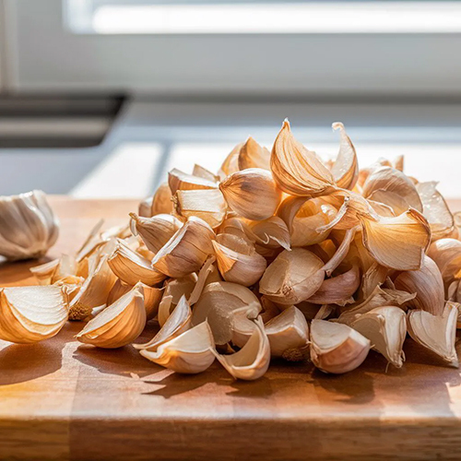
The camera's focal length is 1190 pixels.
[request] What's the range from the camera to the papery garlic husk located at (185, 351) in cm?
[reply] 47.4cm
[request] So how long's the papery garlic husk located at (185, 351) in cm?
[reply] 2.8cm
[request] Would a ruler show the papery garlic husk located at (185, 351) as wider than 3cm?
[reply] no
